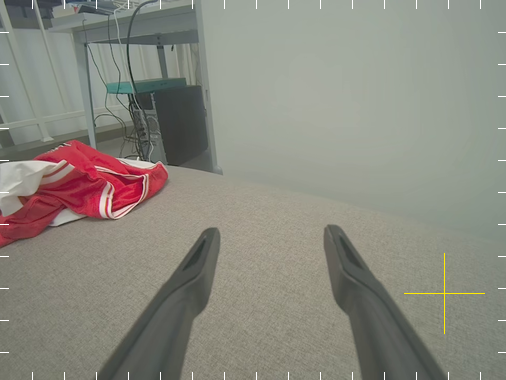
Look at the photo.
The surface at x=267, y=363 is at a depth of 189 mm.
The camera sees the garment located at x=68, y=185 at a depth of 388 mm.
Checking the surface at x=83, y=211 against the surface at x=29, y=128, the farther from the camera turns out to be the surface at x=29, y=128.
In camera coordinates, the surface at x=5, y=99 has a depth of 1702 mm.
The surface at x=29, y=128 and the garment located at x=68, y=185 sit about 2007 mm from each other.
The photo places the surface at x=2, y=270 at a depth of 316 mm.
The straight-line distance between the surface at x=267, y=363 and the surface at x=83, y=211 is 349 mm.
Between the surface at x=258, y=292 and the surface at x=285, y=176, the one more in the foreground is the surface at x=258, y=292.
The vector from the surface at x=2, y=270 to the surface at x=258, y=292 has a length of 320 mm.
